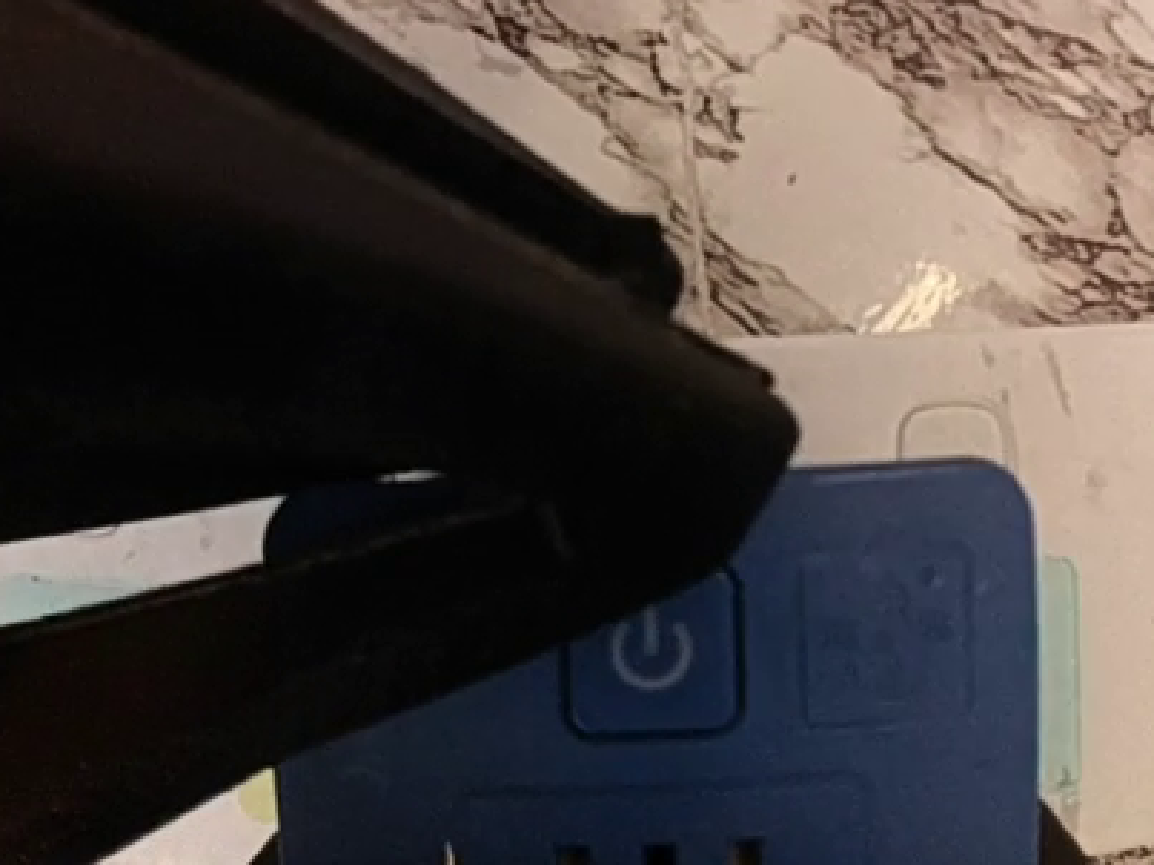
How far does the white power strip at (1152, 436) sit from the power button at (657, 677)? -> 9.5 centimetres
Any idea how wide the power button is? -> 1.2 centimetres
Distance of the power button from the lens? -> 6.6 centimetres
